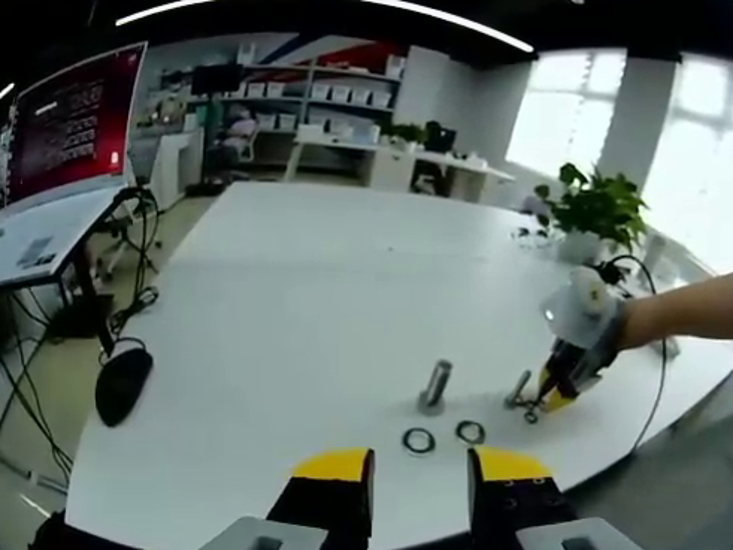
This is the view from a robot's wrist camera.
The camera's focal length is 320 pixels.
### Report the depth difference of the spot at pixel (x=278, y=69) with respect to the spot at pixel (x=663, y=438). (Unit: m)
3.88 meters.

### Which one is closer up, the spot at pixel (x=164, y=181) or the spot at pixel (x=233, y=365)?
Going with the spot at pixel (x=233, y=365).

### Depth reading at the spot at pixel (x=566, y=103)? (Unit: m)
The depth is 2.63 meters.

### Tell me: the spot at pixel (x=378, y=45) or the spot at pixel (x=524, y=325), which is nearer the camera?
the spot at pixel (x=524, y=325)

